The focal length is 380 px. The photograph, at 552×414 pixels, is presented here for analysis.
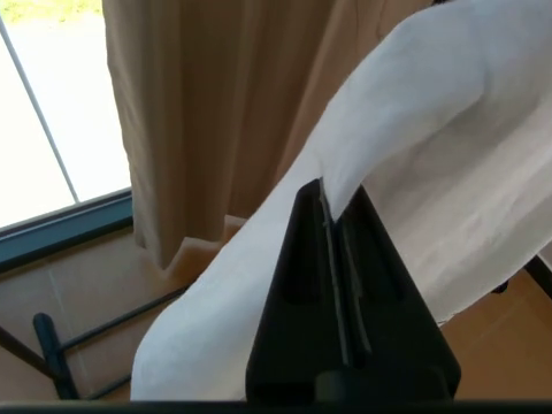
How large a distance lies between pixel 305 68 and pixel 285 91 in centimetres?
7.1

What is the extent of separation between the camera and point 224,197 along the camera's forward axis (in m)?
1.086

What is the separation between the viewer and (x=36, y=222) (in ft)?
4.127

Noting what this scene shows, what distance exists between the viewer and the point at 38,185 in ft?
3.854

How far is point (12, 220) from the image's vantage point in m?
1.224

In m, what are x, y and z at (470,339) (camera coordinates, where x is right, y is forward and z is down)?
(0.755, 1.378, 0.514)

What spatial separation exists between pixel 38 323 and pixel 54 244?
0.831 feet

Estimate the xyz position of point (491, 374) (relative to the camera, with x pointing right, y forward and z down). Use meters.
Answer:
(0.799, 1.309, 0.620)

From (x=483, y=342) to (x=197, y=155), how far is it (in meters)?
1.276

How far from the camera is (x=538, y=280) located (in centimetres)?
162.1

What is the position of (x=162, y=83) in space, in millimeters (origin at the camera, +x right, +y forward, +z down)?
(-207, 696, -228)

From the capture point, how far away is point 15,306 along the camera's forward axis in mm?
1160

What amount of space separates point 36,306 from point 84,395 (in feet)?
1.052

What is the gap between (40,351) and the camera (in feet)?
3.603

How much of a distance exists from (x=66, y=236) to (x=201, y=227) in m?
0.452

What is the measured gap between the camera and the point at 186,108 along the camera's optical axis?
82.0cm

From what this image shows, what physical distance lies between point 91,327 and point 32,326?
0.160 metres

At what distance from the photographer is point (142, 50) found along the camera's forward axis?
1.984 feet

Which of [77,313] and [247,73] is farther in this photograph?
[77,313]

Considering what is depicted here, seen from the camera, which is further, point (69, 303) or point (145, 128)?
point (69, 303)

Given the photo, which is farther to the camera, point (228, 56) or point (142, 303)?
point (142, 303)
